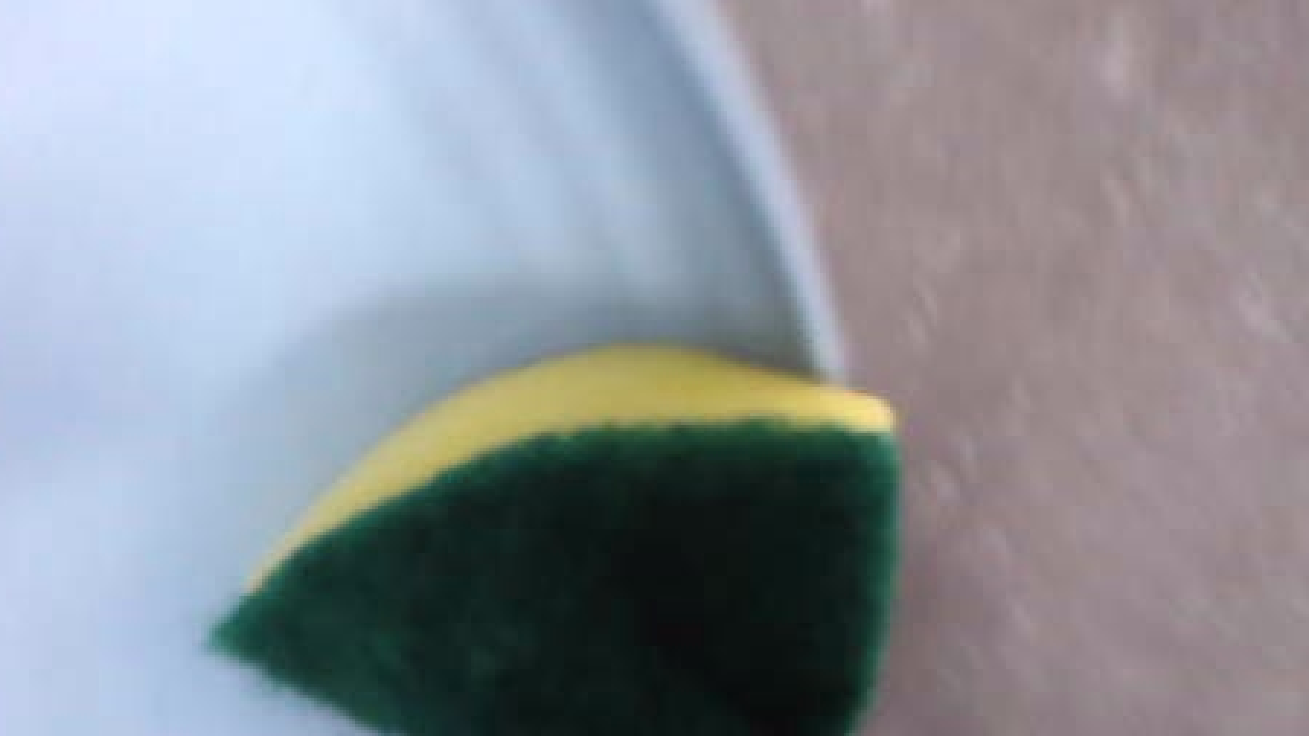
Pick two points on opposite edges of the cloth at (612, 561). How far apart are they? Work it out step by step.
True size: about 6.0 cm
Endpoints: (391, 436), (864, 704)
Size in pixels = sqrt((864 - 391)^2 + (704 - 436)^2) = 544 px
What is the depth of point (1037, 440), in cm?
34.0
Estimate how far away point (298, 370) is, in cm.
15.6
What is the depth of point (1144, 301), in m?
0.362
